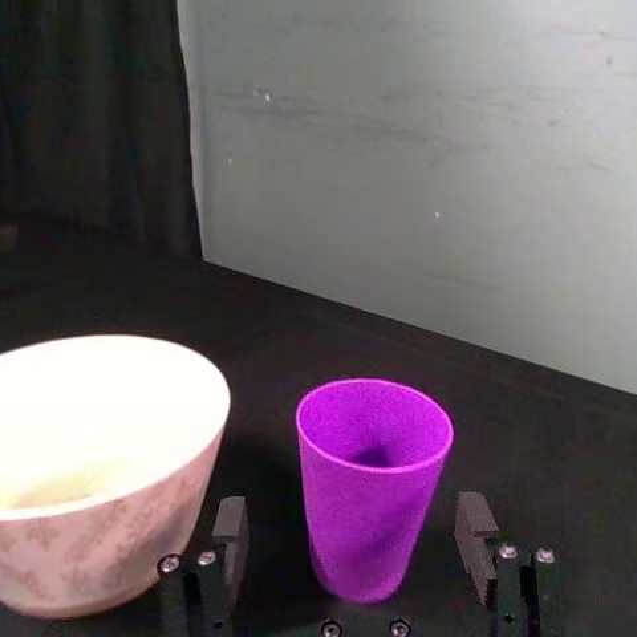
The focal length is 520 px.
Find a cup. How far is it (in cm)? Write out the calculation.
Position in the image: (374, 437)
Edge pixels: (319, 580), (390, 382)
Size in the image = √((390 − 319)² + (580 − 382)²) = 210 px
Actual size ≈ 9.6 cm
Depth = focal length × actual size ÷ size in the image = 520 × 9.6 ÷ 210 = 23.8 cm
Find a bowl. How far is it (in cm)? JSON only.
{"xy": [53, 463], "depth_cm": 27.3}
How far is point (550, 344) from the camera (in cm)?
72.6
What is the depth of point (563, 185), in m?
0.650
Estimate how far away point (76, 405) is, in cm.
28.0
